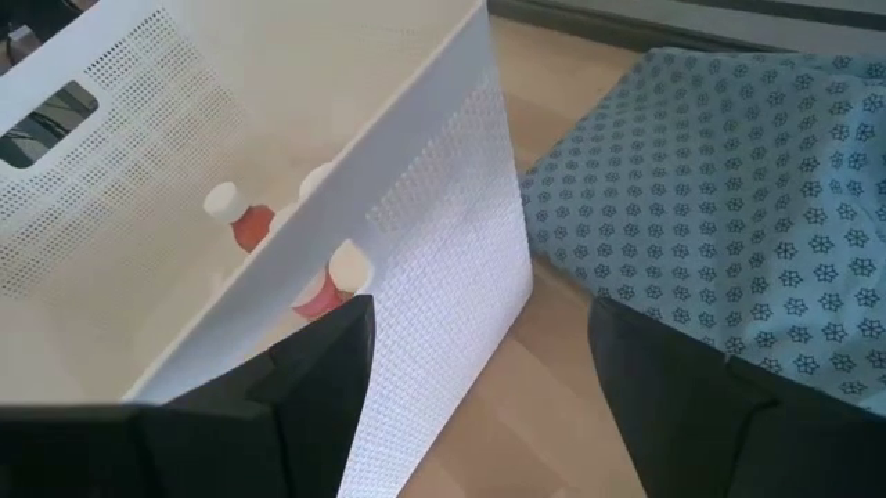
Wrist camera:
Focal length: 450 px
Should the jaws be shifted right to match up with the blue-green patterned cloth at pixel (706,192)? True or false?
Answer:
true
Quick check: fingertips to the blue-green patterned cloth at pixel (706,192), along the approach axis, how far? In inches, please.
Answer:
7.5
